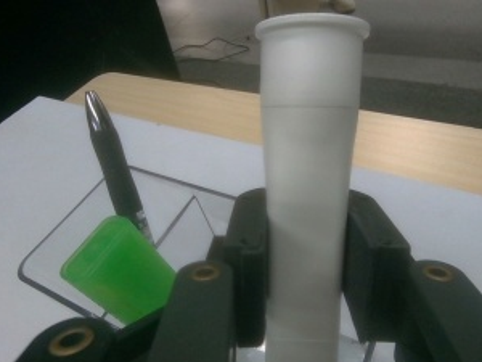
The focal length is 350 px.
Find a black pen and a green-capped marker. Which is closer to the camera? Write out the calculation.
Black pen: pixel (114, 166), depth: about 14.9 cm
Green-capped marker: pixel (119, 267), depth: about 10.6 cm
Depths: 10.6 < 14.9
Closer: green-capped marker
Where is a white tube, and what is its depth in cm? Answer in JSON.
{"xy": [312, 161], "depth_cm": 7.8}
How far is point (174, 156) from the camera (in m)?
0.320
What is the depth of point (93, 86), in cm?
47.1
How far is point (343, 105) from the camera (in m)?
0.076
